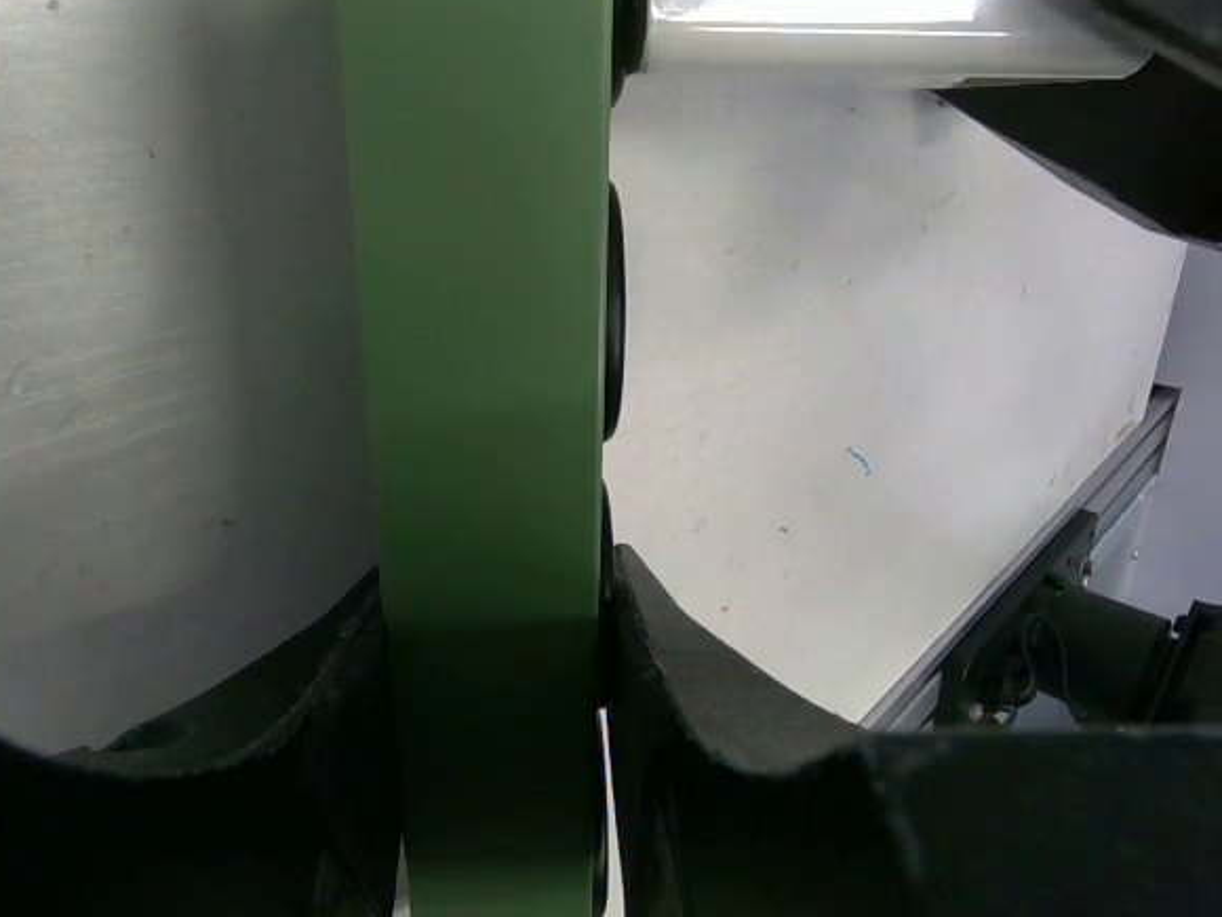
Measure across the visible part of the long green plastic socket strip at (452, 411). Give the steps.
Real size: about 2.7 cm
Edges: (369, 411), (601, 411)
Apparent size = 601 - 369 = 232 px
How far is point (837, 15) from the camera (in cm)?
9.0
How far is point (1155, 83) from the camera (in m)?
0.159
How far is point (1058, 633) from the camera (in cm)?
43.5
